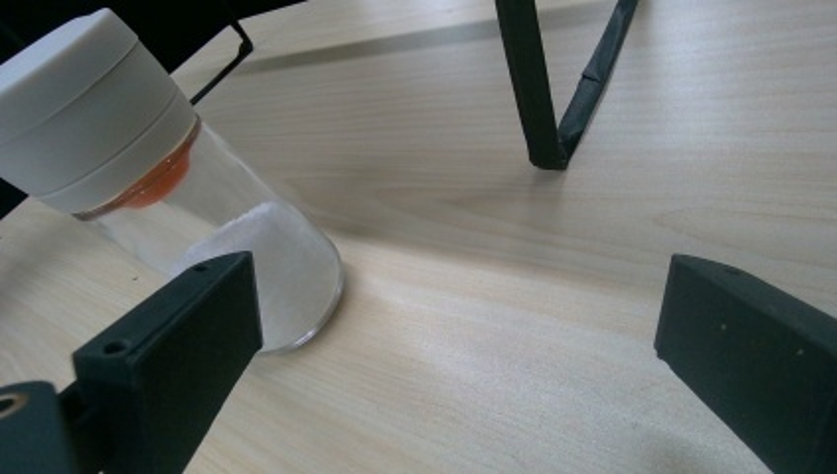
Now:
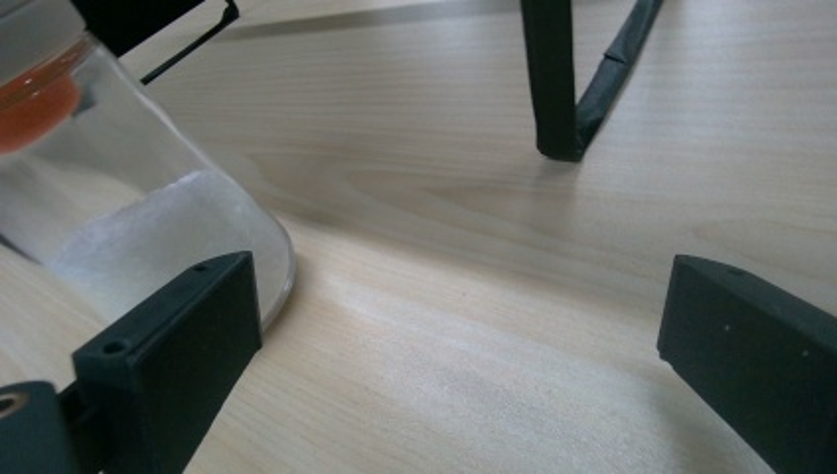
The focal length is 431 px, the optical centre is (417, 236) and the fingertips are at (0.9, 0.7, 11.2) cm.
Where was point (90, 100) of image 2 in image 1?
[202, 163]
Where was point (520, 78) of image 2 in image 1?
[510, 99]
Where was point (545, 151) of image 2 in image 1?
[536, 162]
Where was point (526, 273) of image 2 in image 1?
[527, 262]
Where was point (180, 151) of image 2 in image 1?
[254, 187]
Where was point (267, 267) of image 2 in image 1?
[325, 273]
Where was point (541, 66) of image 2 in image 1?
[525, 92]
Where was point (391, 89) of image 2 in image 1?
[402, 114]
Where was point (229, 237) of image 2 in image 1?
[298, 253]
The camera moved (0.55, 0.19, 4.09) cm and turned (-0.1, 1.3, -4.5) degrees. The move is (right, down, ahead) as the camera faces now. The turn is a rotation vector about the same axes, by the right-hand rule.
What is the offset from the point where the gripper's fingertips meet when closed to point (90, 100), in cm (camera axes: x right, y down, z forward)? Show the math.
Match in image 1: (202, 163)
Lens distortion: small
Corrected for the turn = (202, 163) rotated by (0.1, -1.3, 4.5) degrees = (196, 144)
Parallax in x = 196 - 90 = 106 px
Pixels from centre = 196 - 417 = -221 px
Depth = (focal length * move right - pixels from centre * move ahead) / parallax = (431 * 0.55 - (-221) * 4.09) / 106 = (237.05 - (-903.89)) / 106 = 1140.94 / 106 = 10.8 cm
Right of the camera = (x - centre x) * depth / focal length = (90 - 417) * 10.8 / 431 = -8.2 cm
Down from the camera = (y - centre y) * depth / focal length = (100 - 236) * 10.8 / 431 = -3.4 cm
Offset = (right, down, depth) - fingertips = (-8.2, -3.4, 10.8) - (0.9, 0.7, 11.2) = (-9.1, -4.1, -0.4) cm
Is that point where the fingertips would close? no
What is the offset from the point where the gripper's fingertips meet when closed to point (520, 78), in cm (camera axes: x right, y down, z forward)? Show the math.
Match in image 1: (510, 99)
Lens distortion: small
Corrected for the turn = (510, 99) rotated by (0.1, -1.3, 4.5) degrees = (510, 106)
Parallax in y = 106 - 78 = 28 px
Pixels from centre = 106 - 236 = -130 px
Depth = (focal length * move down - pixels from centre * move ahead) / parallax = (431 * 0.19 - (-130) * 4.09) / 28 = (81.89 - (-531.7)) / 28 = 613.59 / 28 = 21.9 cm
Right of the camera = (x - centre x) * depth / focal length = (520 - 417) * 21.9 / 431 = 5.2 cm
Down from the camera = (y - centre y) * depth / focal length = (78 - 236) * 21.9 / 431 = -8.0 cm
Offset = (right, down, depth) - fingertips = (5.2, -8.0, 21.9) - (0.9, 0.7, 11.2) = (4.3, -8.7, 10.7) cm
Is that point where the fingertips would close? no
